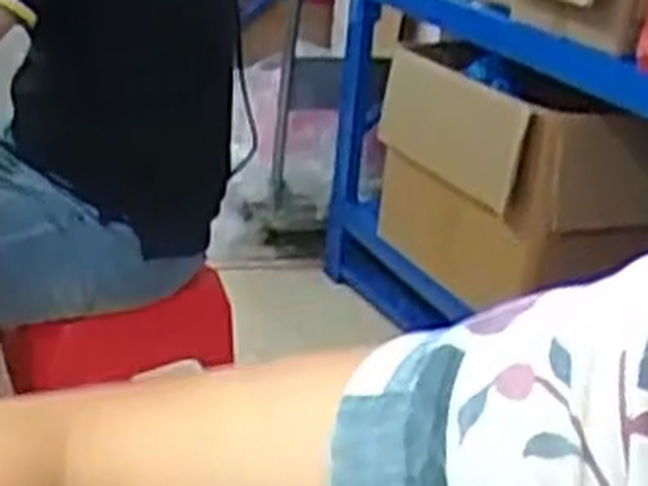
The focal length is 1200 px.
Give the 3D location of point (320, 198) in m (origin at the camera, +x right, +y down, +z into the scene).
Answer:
(-0.010, -0.091, 2.489)

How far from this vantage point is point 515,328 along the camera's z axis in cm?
30.6

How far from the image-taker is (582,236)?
181.0 cm

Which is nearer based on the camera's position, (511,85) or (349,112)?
(511,85)

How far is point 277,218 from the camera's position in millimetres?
2493

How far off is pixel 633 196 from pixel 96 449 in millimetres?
1474

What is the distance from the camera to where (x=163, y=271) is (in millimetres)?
1333

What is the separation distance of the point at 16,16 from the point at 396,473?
0.966 meters

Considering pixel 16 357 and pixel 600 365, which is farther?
pixel 16 357

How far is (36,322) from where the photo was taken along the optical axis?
126.7 cm

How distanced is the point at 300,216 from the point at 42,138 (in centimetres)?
108.2

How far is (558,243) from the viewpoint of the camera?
1849mm

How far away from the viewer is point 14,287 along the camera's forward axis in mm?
1216

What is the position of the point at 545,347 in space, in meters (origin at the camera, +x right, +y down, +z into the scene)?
(0.051, 0.025, 0.291)

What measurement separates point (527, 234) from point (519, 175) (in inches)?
3.64

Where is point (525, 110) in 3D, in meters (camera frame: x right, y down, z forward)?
(0.284, -0.189, 1.773)

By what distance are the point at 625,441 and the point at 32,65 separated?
3.737 ft

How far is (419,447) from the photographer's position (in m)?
0.285

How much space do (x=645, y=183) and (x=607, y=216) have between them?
0.092m

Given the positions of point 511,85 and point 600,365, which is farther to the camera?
point 511,85

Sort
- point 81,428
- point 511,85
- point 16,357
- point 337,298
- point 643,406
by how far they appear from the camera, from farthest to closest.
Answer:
point 337,298
point 511,85
point 16,357
point 81,428
point 643,406

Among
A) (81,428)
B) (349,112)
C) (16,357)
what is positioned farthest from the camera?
(349,112)

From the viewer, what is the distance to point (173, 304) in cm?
136.7
